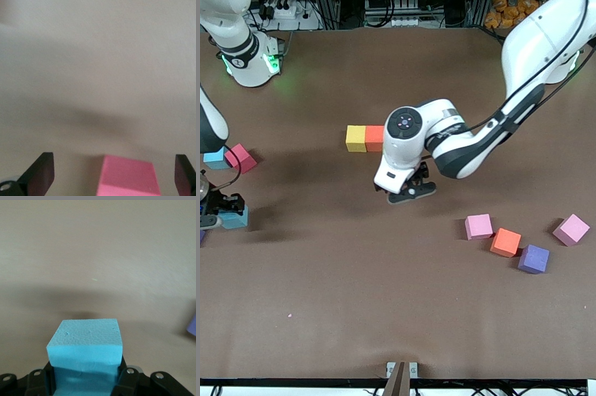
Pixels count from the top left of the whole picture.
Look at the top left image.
**After a 5.6 cm push forward along its pointing axis, is the end effector still shy of the pink block @ (126, 183)?
(A) No (B) Yes**
A

**Which direction along the image's vertical axis must the gripper shift to point at the pink block @ (126, 183)?
(A) up (B) down**
B

